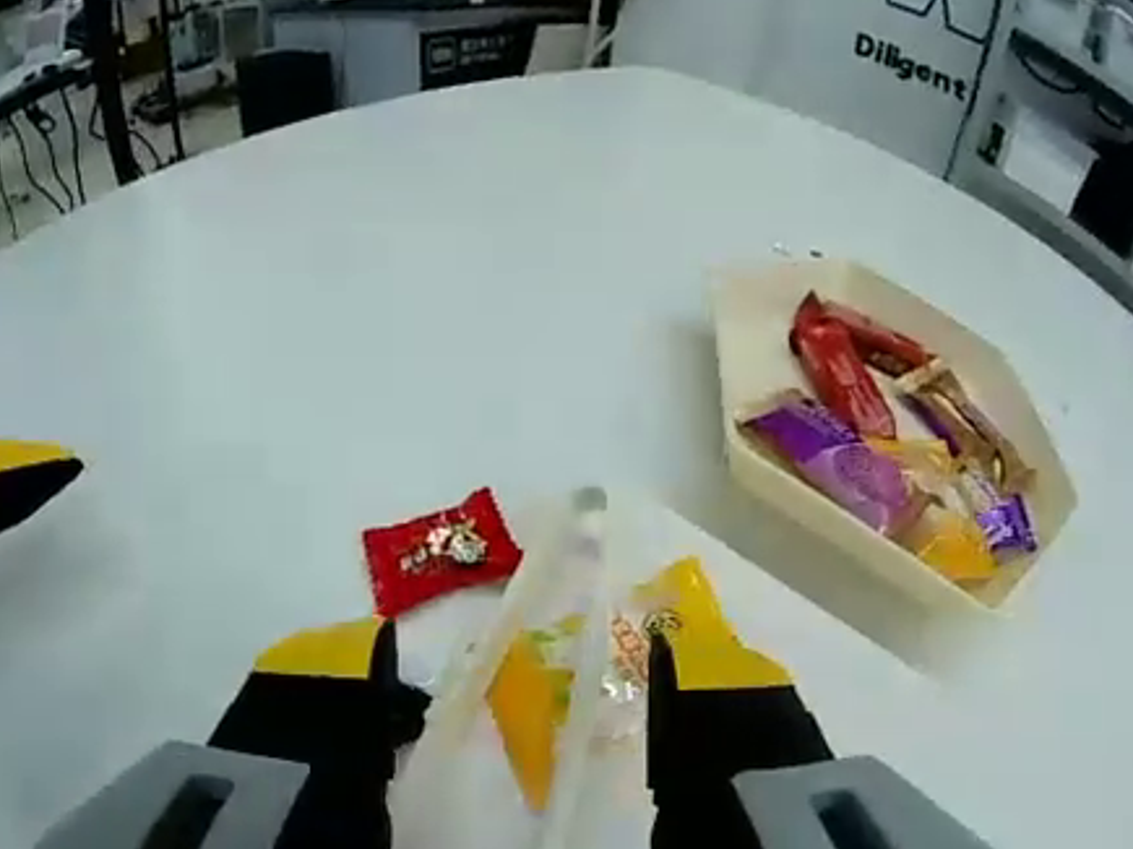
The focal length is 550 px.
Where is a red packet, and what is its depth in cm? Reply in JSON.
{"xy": [451, 550], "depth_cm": 15.6}
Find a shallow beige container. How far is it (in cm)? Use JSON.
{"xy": [756, 303], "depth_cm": 25.6}
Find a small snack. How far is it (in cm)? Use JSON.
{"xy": [798, 428], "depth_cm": 18.6}
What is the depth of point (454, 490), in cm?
18.7
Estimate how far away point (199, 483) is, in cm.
17.9
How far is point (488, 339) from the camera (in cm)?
24.8
